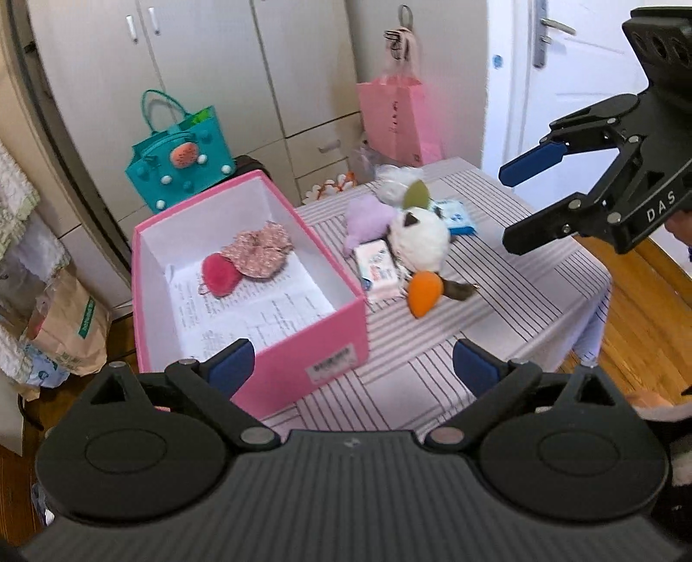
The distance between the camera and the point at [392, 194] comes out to 47.9 centimetres.
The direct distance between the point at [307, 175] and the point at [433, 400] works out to 115.4 centimetres.
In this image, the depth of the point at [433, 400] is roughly 29.8 centimetres.
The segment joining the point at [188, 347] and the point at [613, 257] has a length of 172.4 centimetres.
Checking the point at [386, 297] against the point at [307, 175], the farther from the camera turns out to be the point at [307, 175].
